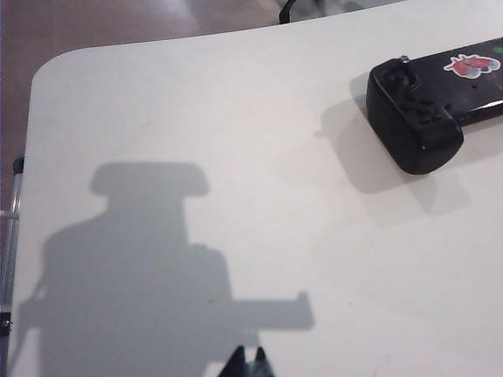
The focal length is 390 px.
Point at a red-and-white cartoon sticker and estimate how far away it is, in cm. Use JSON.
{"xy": [466, 66], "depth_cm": 35.8}
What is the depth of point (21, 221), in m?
0.309
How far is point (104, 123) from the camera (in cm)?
36.9
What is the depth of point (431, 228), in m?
0.298
